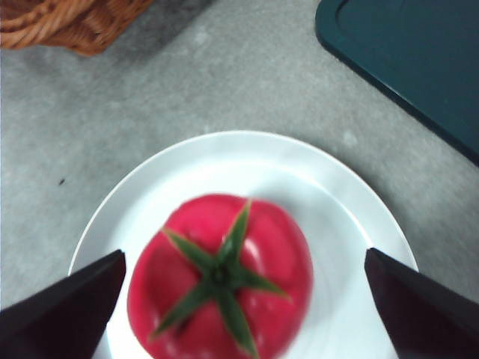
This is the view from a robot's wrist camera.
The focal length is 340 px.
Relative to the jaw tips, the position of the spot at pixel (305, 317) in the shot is lower.
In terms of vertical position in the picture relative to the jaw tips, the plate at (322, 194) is further up.
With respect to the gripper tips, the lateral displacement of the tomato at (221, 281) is 0.010 m left.
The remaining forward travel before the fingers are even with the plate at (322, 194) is 0.067 m.
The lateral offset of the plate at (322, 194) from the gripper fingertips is 0.042 m right.
